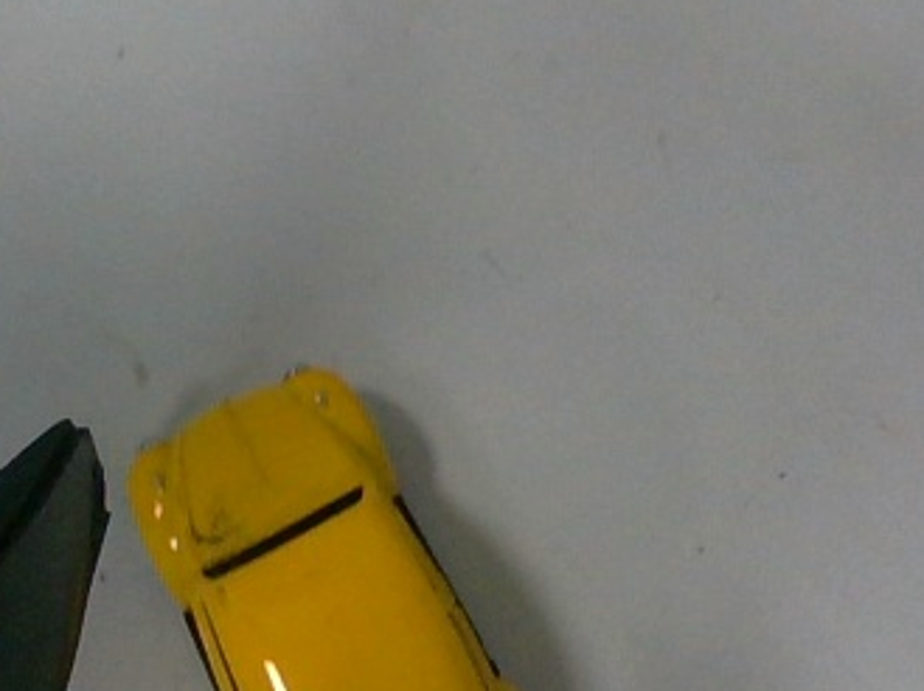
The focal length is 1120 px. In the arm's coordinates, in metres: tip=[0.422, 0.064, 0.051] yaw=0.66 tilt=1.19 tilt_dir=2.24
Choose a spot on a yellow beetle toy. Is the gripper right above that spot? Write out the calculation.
Yellow beetle toy: pixel (335, 622)
Spot straight below the gripper: (461, 686)
Error right in the picture ≈ -0.020 m
Error up in the picture ≈ 0.009 m
Picture right, in the arm's axes = (cos(yaw), sin(yaw)) = (cos(0.66), sin(0.66)) = (0.790, 0.613)
Picture up, in the arm's axes = (-sin(yaw), cos(yaw)) = (-0.613, 0.790)
Move = error right × picture right + error up × picture up = -0.020 × (0.790, 0.613) + 0.009 × (-0.613, 0.790) = (-0.021, -0.005) m
Goal = tip + move = (0.422, 0.064) + (-0.021, -0.005) = (0.401, 0.059) m
Length of the move = √((-0.021)² + (-0.005)²) = 0.022 m
Lined up (within 0.02 m)? 0.022 ≥ 0.02, so no
